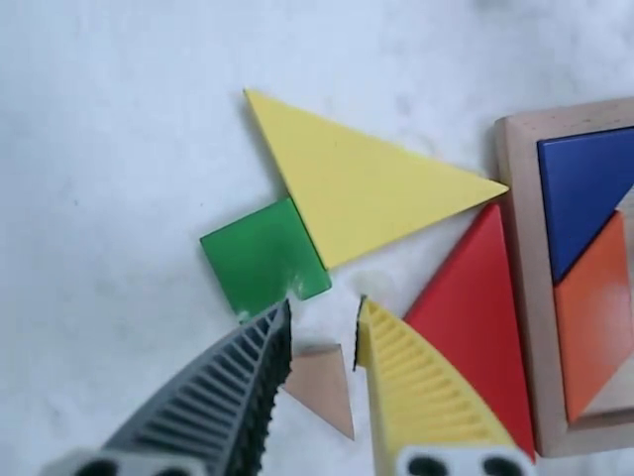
Query: Depth to the spot at pixel (x=355, y=89), please.
a. 47.3 cm b. 33.1 cm c. 23.1 cm d. 16.1 cm
Result: d
Query: Camera distance of the spot at pixel (x=185, y=308)?
a. 29.8 cm b. 16.9 cm c. 93.2 cm d. 52.7 cm
Result: b
Query: Tell me the distance from the viewpoint to the spot at pixel (x=219, y=178).
a. 16.5 cm b. 8.1 cm c. 3.9 cm d. 1.9 cm
Result: a
Query: Work out how far the spot at pixel (x=432, y=217) is from the camera's viewpoint.
a. 23.2 cm b. 15.7 cm c. 10.6 cm d. 7.2 cm
Result: b
Query: How long would a straight line from the spot at pixel (x=219, y=178) to the spot at pixel (x=342, y=188) be?
a. 2.9 cm b. 4.6 cm
Result: b
